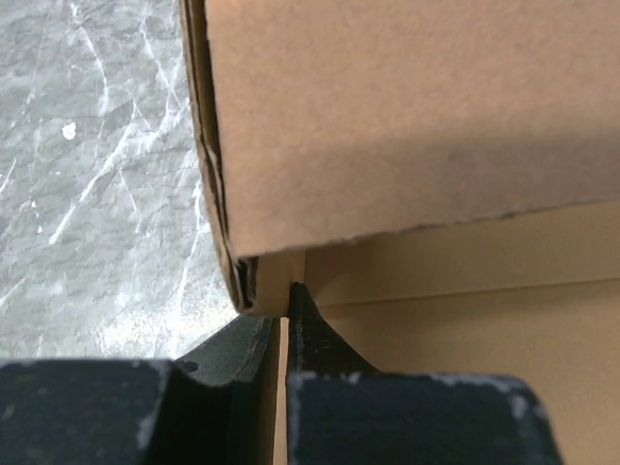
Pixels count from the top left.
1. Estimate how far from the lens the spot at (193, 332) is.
Along the camera's viewing axis, the spot at (193, 332) is 221 mm out.
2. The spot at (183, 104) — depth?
Measured from the camera, the spot at (183, 104) is 253 mm away.
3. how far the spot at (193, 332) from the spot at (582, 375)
The segment joining the spot at (193, 332) and the spot at (582, 375) has a length of 211 mm.
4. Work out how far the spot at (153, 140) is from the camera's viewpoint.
The distance from the camera to the spot at (153, 140) is 246 mm.
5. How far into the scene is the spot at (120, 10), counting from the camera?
Seen from the camera, the spot at (120, 10) lies at a depth of 268 mm.
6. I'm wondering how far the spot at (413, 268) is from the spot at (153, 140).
The Euclidean distance from the spot at (153, 140) to the spot at (413, 268) measures 168 mm.
